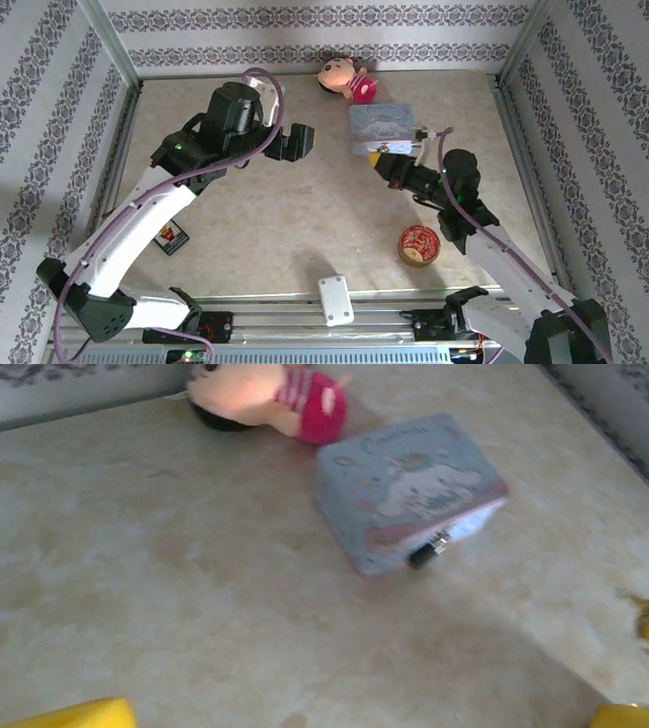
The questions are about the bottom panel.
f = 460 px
Q1. Do I correct left or right to get aligned with the pale-blue tin @ (x=402, y=493)?
A: left
B: right
A1. B

Q2. Is the target, the tiny dark padlock @ (x=427, y=553), left or right of where the fingers are?
A: left
B: right
A2. B

Q3. how much further does the gripper need to advance to be level with the tiny dark padlock @ (x=427, y=553)
A: 103 millimetres
B: 359 millimetres
C: 193 millimetres
D: 55 millimetres
A3. B

